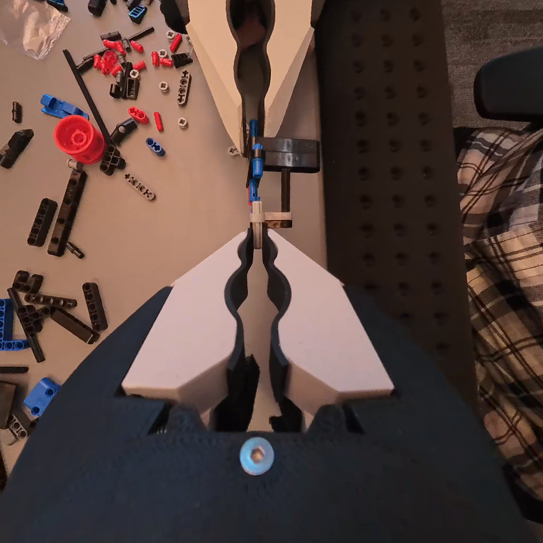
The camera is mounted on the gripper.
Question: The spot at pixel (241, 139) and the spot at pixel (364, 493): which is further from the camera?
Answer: The spot at pixel (241, 139)

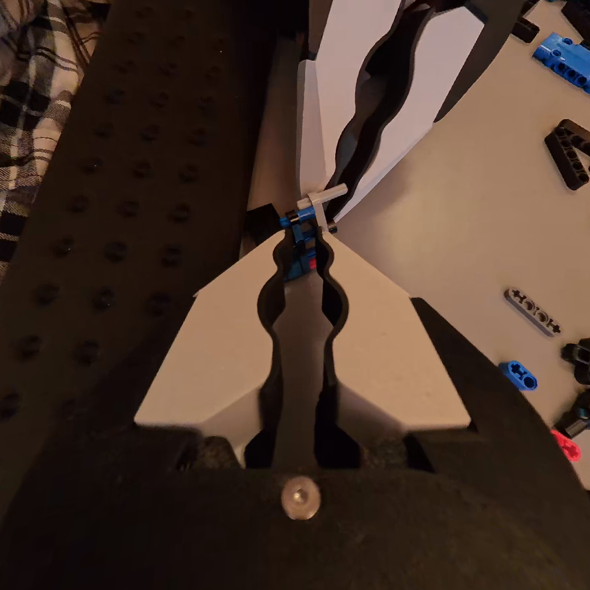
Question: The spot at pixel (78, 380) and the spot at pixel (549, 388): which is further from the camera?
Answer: The spot at pixel (549, 388)

